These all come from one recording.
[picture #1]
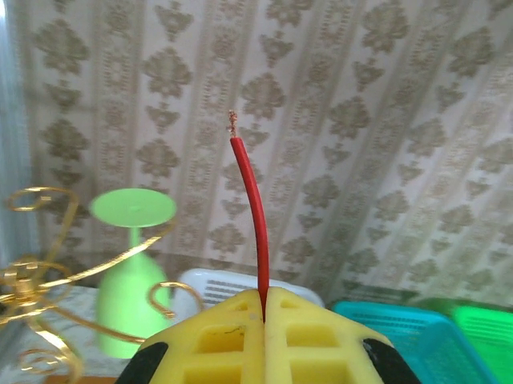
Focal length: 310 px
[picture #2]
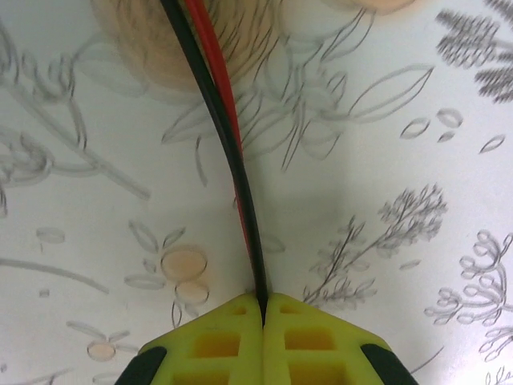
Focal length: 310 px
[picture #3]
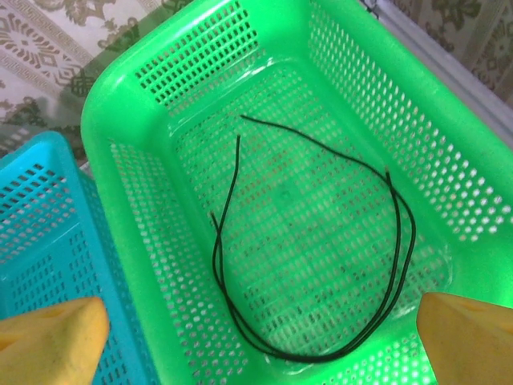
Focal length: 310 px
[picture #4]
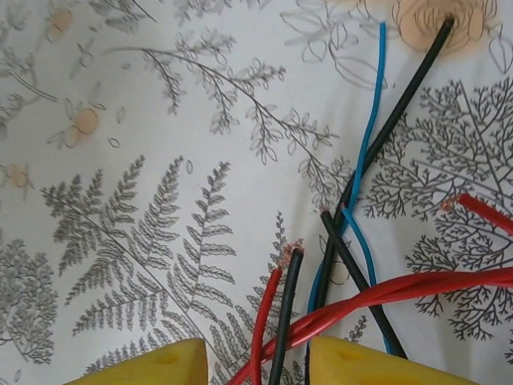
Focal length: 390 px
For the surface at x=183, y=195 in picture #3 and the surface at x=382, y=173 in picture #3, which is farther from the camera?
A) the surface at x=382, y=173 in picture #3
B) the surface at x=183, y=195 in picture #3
B) the surface at x=183, y=195 in picture #3
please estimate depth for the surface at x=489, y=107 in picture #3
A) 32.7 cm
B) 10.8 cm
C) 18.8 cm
A) 32.7 cm
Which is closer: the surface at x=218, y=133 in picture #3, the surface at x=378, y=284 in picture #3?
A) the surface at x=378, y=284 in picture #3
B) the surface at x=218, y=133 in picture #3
A) the surface at x=378, y=284 in picture #3
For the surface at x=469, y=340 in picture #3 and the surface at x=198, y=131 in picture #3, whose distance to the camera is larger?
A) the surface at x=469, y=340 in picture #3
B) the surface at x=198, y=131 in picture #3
B) the surface at x=198, y=131 in picture #3
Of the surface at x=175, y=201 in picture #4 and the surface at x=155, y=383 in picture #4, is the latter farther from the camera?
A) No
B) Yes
A) No
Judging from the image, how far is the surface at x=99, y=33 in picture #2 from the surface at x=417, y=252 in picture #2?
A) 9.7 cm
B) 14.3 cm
A) 9.7 cm
